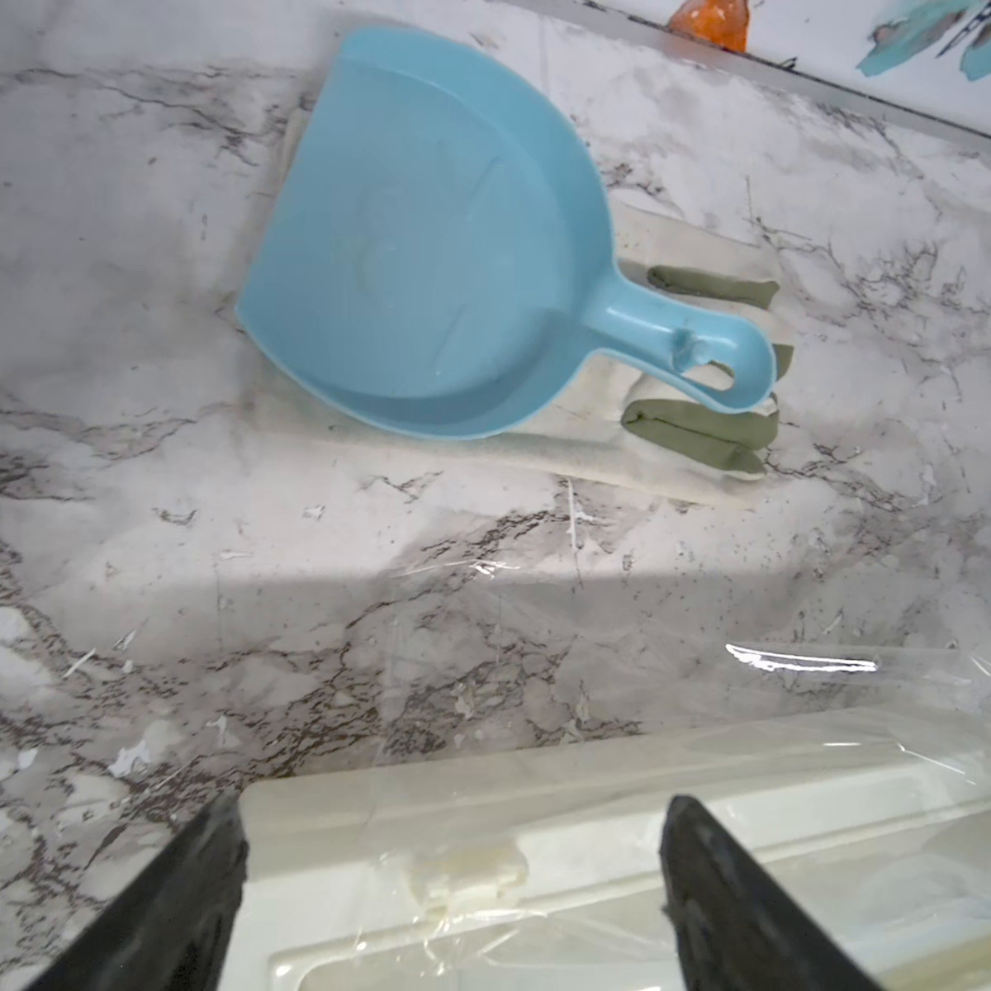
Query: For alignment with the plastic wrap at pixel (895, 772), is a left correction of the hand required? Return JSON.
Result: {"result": false}
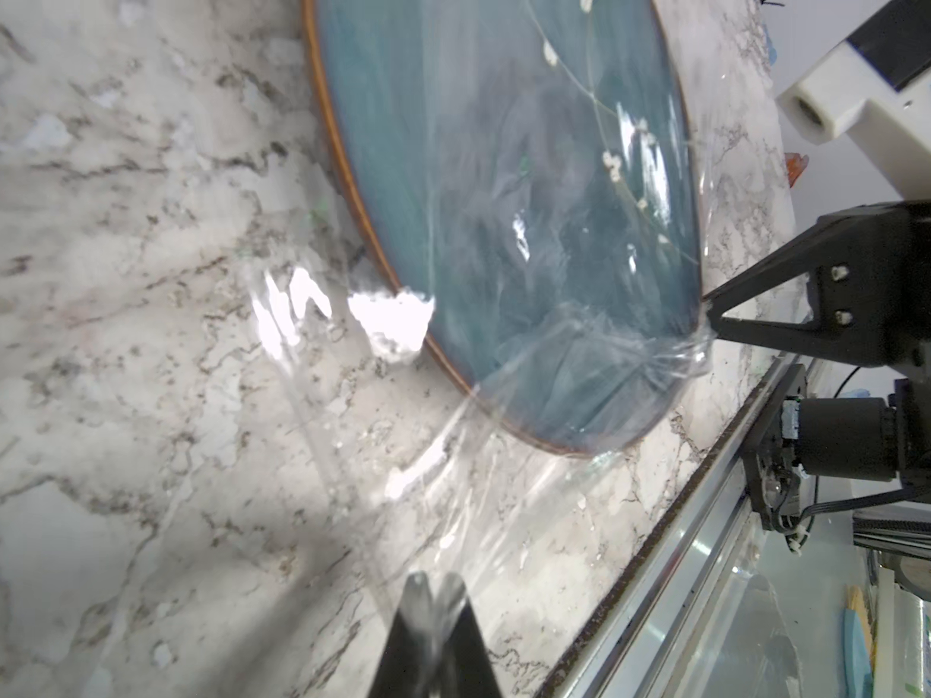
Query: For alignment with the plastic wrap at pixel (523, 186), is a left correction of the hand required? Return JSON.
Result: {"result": false}
